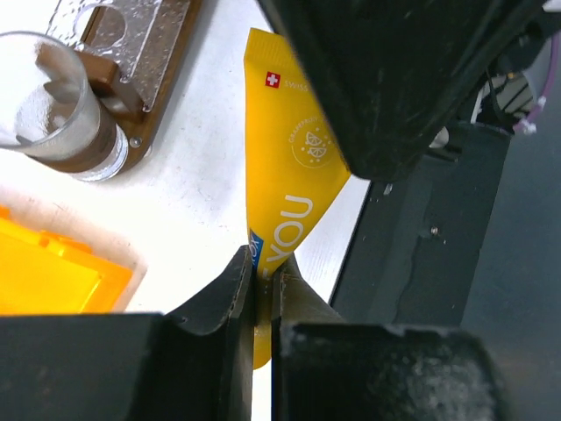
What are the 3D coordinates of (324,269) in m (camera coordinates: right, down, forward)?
(0.047, 0.056, 0.352)

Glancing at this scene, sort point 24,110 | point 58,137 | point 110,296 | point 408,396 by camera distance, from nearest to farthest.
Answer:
1. point 408,396
2. point 58,137
3. point 24,110
4. point 110,296

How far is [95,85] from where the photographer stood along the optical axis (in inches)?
10.34

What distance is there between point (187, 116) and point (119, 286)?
7.24 inches

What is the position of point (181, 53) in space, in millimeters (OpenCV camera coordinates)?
(-99, -163, 347)

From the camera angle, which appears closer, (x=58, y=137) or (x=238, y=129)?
(x=58, y=137)

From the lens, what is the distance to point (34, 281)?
324 mm

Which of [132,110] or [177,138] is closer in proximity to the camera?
[132,110]

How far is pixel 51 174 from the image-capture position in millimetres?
345

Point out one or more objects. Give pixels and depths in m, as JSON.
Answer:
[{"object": "yellow toothpaste tube", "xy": [289, 175], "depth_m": 0.098}]

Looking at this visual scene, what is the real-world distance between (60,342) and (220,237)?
0.319 meters

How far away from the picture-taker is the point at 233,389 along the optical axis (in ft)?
0.204

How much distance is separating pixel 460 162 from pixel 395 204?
9.2 centimetres

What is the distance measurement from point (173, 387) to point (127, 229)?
13.22 inches

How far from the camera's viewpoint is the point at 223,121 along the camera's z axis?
1.205ft

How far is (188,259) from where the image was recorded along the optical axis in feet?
1.125

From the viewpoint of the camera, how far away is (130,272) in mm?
308

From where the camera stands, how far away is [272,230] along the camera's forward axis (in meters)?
0.107
